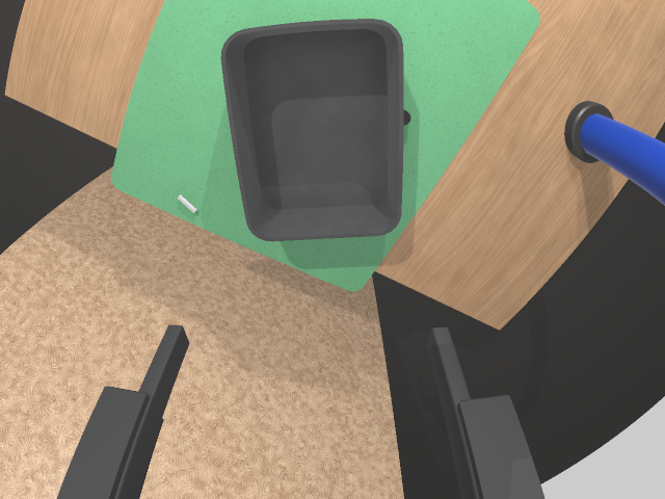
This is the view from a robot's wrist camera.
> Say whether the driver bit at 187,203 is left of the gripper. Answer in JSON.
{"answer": true}
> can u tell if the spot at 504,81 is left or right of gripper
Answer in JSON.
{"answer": "right"}
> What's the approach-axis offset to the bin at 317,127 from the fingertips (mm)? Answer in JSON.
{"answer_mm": 331}
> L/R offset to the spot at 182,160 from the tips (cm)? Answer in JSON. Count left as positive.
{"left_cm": 18.9}
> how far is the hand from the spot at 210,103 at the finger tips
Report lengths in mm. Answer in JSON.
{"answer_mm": 363}
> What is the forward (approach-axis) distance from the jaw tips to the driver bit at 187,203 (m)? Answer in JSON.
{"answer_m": 0.327}
